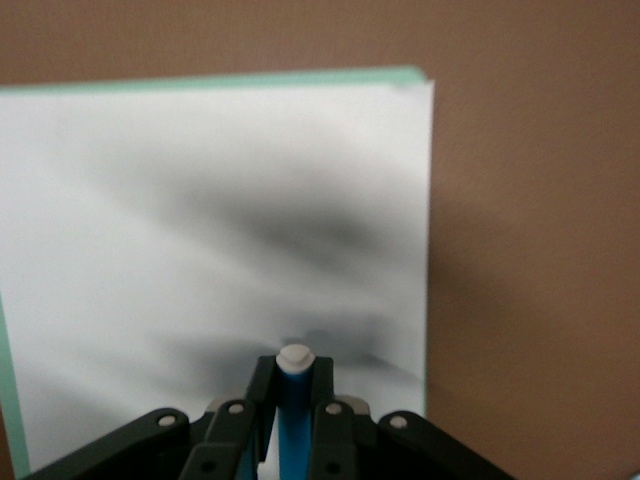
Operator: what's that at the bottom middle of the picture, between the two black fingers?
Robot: it's a blue stick with a white end, which looks like a marker.
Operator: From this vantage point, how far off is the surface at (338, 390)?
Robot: about 197mm
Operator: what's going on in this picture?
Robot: a black gripper is holding a blue marker-like stick with a white end over a white sheet with green edges showing, on a brown surface.
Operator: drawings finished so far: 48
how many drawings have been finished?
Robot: 48 drawings
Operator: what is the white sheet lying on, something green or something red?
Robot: something green
